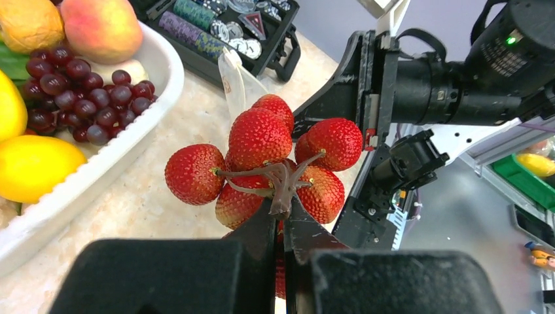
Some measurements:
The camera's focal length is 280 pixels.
Q: What's the camera depth reading for the surface at column 213, row 106? Give it in millimetres. Answer in JSON.
A: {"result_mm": 515}
Q: Depth of the brown branching stem @ column 283, row 186 from the viewer? Give it in millimetres. Answer in JSON.
A: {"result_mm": 134}
Q: What's the depth to the white tub @ column 98, row 173? Give it in millimetres. Answer in JSON.
A: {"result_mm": 250}
Q: Would you say the surface at column 363, row 27 or the surface at column 321, row 194 is farther from the camera? Answer in JSON.
A: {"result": "surface at column 363, row 27"}
